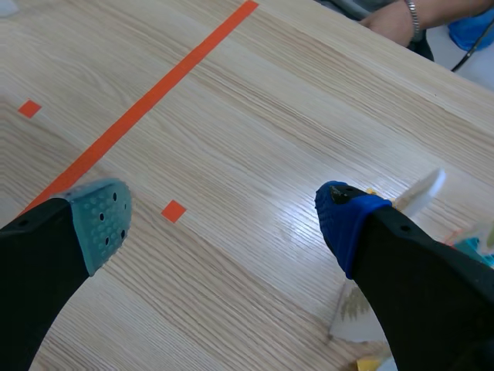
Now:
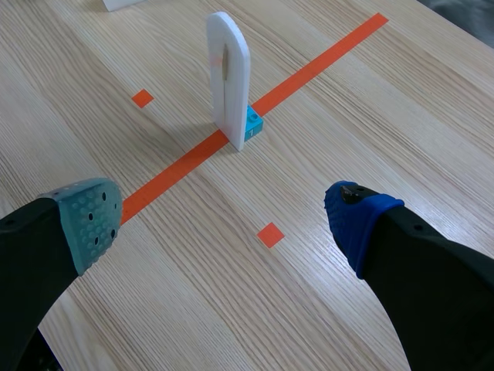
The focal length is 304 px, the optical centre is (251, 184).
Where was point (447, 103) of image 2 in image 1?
[316, 69]
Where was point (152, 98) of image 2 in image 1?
[40, 107]
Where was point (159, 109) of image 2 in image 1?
[48, 116]
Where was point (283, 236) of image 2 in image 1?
[185, 209]
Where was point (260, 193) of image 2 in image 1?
[159, 176]
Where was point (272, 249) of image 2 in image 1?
[176, 223]
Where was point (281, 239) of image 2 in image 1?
[184, 213]
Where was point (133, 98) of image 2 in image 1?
[19, 110]
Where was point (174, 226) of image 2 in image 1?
hidden
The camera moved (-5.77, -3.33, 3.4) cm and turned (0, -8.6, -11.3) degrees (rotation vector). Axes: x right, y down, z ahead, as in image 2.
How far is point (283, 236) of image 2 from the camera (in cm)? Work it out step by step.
Match in image 1: (185, 209)
Lens distortion: small
With the camera's turn undone = (185, 209) rotated by (0, 8.6, 11.3) degrees = (228, 200)
Disparity in x = 228 - 283 = -55 px
Pixels from centre = 228 - 251 = -23 px
Depth = (focal length * move right - pixels from centre * move ahead) / disparity = (304 * (-5.77) - (-23) * 3.4) / (-55) = (-1754.08 - (-78.2)) / (-55) = -1675.88 / (-55) = 30.5 cm
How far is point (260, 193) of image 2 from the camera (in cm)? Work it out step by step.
Match in image 1: (159, 176)
Lens distortion: small
With the camera's turn undone = (159, 176) rotated by (0, 8.6, 11.3) degrees = (210, 163)
Disparity in x = 210 - 260 = -50 px
Pixels from centre = 210 - 251 = -41 px
Depth = (focal length * move right - pixels from centre * move ahead) / disparity = (304 * (-5.77) - (-41) * 3.4) / (-50) = (-1754.08 - (-139.4)) / (-50) = -1614.68 / (-50) = 32.3 cm
